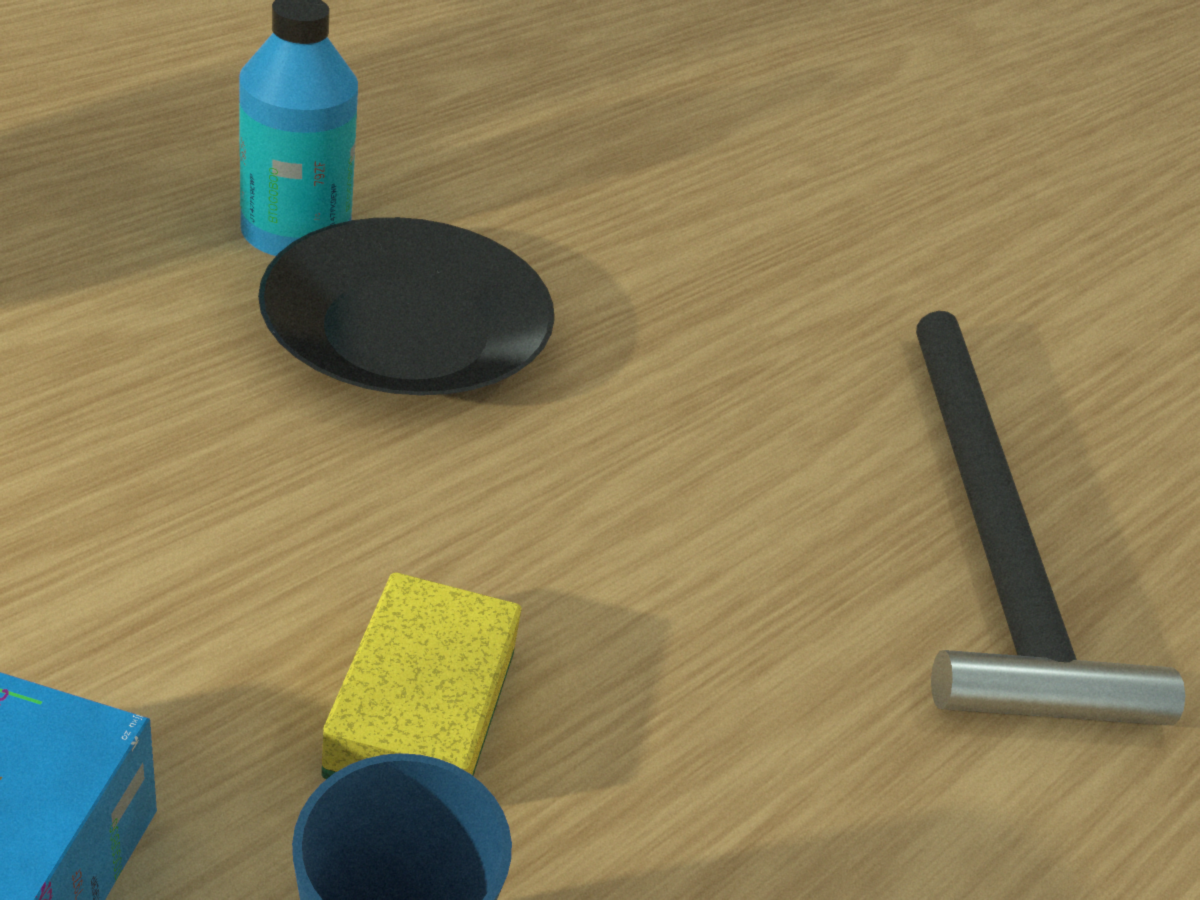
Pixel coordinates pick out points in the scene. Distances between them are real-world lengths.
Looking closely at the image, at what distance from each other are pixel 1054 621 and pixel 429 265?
0.40 metres

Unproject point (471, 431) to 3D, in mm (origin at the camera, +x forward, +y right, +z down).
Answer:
(771, -66, -10)

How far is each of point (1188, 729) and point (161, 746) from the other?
459mm

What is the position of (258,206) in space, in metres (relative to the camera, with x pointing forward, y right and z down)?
(0.840, -0.192, -0.137)

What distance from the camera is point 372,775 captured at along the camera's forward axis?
501 mm

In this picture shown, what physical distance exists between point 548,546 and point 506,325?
0.16 meters

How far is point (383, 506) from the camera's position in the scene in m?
0.72

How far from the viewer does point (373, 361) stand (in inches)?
31.27

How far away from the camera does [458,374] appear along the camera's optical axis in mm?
793

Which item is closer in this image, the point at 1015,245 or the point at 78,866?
the point at 78,866

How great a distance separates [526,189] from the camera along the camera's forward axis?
95.0 centimetres

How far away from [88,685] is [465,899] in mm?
200

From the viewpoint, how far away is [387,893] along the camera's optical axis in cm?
54.0

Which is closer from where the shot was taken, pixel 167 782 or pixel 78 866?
pixel 78 866

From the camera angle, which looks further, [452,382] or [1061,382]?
[1061,382]

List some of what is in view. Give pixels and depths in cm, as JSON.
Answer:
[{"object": "bottle", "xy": [296, 130], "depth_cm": 80.2}, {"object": "hammer", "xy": [1021, 581], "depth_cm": 71.6}]

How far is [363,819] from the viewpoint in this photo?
51.2 cm

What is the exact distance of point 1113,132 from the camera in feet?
3.73
